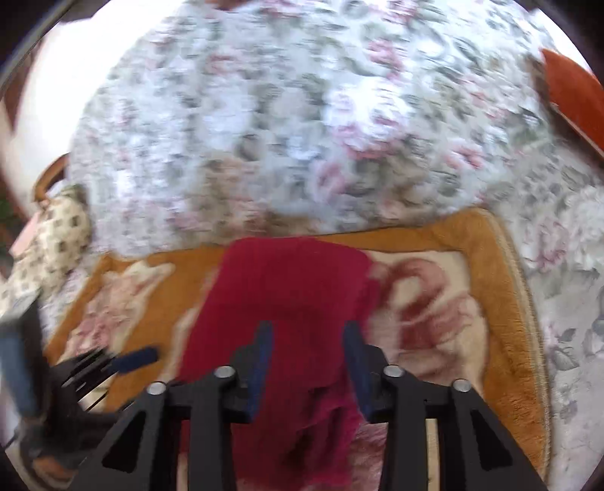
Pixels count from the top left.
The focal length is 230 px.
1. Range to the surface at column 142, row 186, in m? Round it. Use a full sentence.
The range from the camera to the surface at column 142, row 186 is 0.43 m.
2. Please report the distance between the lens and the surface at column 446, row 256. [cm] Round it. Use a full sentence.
The surface at column 446, row 256 sits 25 cm from the camera.
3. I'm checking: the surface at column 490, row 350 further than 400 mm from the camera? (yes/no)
no
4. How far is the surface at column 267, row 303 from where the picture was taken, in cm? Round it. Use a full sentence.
In camera coordinates, the surface at column 267, row 303 has a depth of 21 cm.
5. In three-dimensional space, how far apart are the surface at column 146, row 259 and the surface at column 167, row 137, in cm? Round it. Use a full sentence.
A string stretched from the surface at column 146, row 259 to the surface at column 167, row 137 would measure 30 cm.
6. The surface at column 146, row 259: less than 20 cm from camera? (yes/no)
no
